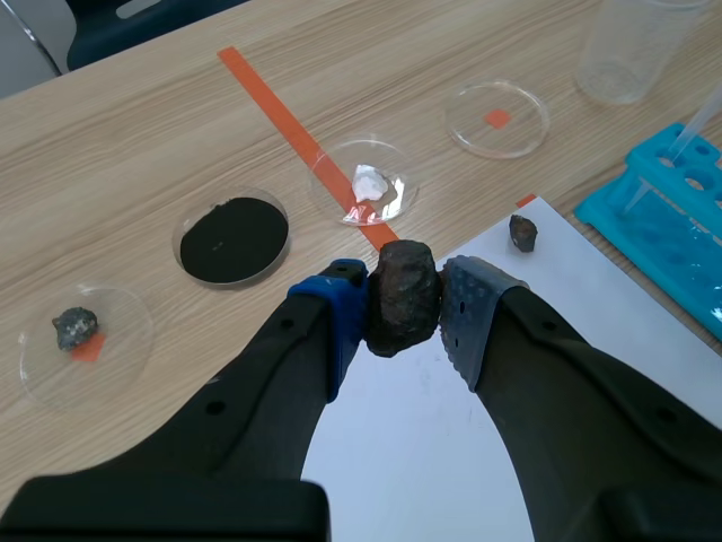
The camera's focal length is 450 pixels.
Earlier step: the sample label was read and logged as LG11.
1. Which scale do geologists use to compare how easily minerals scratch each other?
The Mohs scale
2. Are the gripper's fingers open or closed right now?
The gripper is closed around an object.
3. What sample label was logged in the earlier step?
The sample label logged was LG11.
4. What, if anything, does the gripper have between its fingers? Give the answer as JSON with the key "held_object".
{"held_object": "dark brown rock"}
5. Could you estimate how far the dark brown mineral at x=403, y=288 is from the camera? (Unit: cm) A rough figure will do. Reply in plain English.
The dark brown mineral at x=403, y=288 sits about 14 centimetres away.
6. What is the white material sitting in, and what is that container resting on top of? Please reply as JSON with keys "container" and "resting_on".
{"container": "clear round dish", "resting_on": ["orange tape strip", "wooden table"]}
